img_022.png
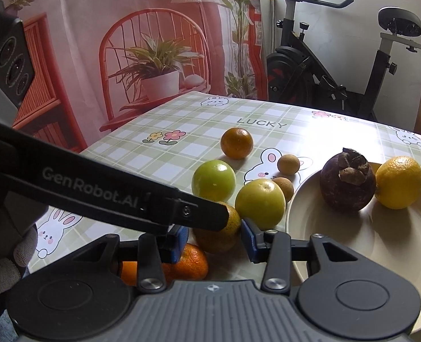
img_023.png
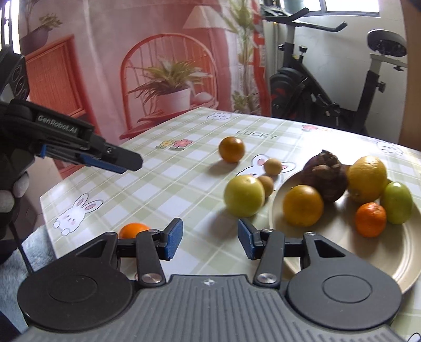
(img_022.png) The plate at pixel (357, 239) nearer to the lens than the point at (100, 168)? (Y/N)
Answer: N
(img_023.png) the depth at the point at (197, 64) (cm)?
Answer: The point at (197, 64) appears at a camera distance of 72.1 cm.
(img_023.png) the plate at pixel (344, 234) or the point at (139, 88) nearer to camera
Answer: Between the plate at pixel (344, 234) and the point at (139, 88), the one that comes first in depth is the plate at pixel (344, 234).
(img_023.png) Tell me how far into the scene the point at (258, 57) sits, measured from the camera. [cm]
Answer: From the lens, the point at (258, 57) is about 100.3 cm away.
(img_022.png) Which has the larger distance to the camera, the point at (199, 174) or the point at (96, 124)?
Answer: Between the point at (199, 174) and the point at (96, 124), the object deeper in the scene is the point at (96, 124).
